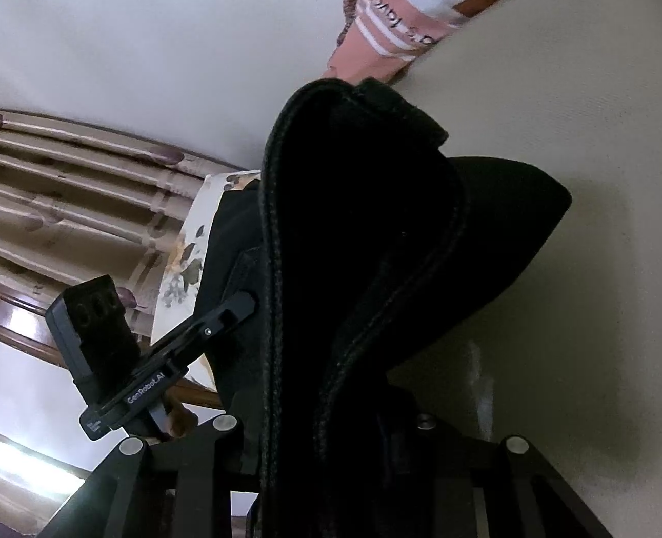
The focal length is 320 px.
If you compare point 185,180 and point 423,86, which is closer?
point 423,86

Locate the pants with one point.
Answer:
[364, 241]

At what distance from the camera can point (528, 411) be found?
10.6cm

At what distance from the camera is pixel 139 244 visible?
993 mm

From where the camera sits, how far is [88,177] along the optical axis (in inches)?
34.06

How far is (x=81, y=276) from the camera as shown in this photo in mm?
888

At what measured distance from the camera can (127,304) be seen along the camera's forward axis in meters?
0.945

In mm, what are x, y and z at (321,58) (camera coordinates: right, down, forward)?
(-16, -447, 562)

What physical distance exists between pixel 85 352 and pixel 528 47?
0.386m

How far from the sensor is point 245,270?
0.221m

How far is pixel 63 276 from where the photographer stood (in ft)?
2.793

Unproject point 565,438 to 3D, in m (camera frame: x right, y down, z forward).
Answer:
(0.094, 0.066, 0.085)

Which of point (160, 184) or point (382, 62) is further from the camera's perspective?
point (160, 184)

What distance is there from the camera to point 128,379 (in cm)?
16.9

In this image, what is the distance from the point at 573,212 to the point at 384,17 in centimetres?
26.6

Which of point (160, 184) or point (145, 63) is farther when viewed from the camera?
point (160, 184)

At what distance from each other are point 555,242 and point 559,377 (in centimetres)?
6.2

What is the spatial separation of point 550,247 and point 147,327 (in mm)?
1185
